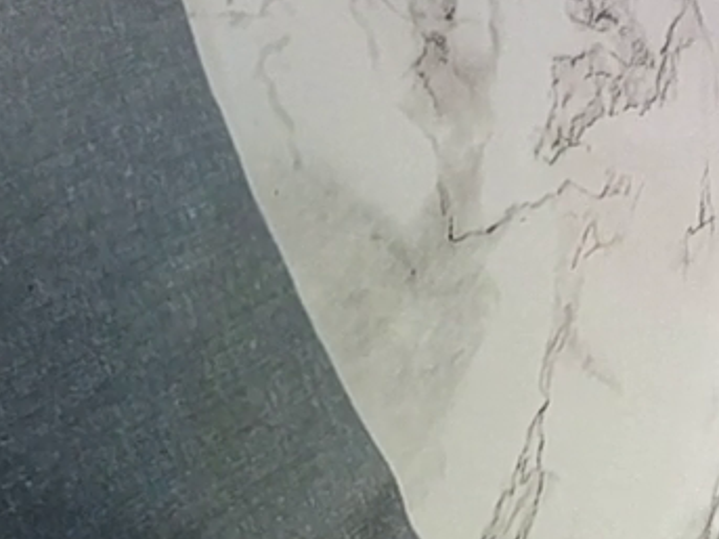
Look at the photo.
distance from camera to point (676, 212):
6.8 inches
point (298, 300) observed depth:
4.2 inches
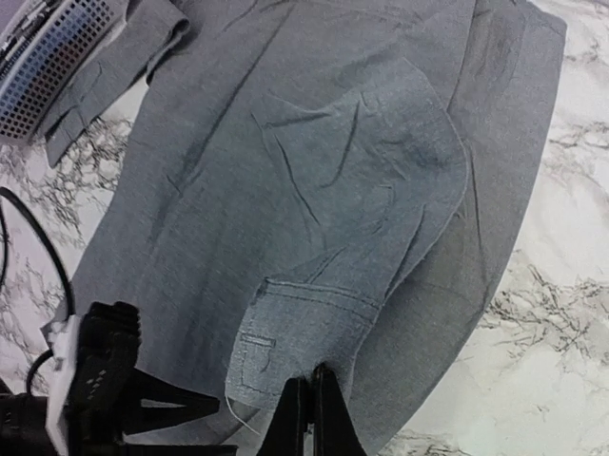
distance from camera to point (279, 305):
4.0 inches
point (479, 252) observed depth:
8.3 inches
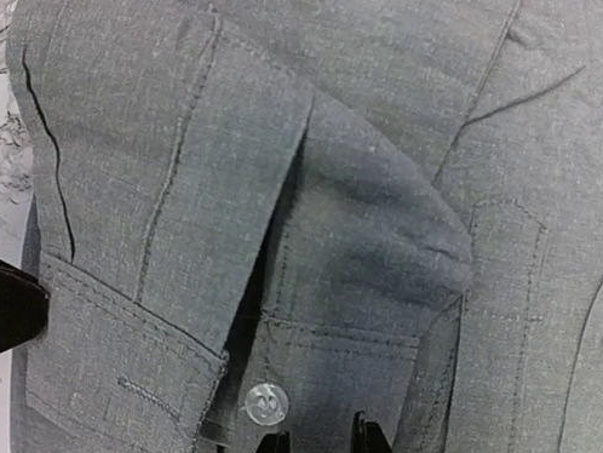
distance from camera to point (551, 175):
4.3 inches
point (12, 443) observed depth:
5.5 inches
